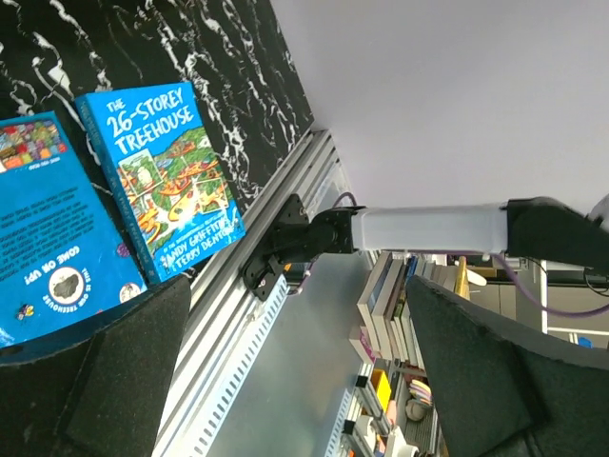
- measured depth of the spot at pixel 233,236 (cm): 47.1
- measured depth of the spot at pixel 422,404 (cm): 345.1
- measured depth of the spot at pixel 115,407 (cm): 8.7
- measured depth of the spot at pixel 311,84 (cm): 73.7
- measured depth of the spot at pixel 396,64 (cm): 66.3
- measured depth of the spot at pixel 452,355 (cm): 10.4
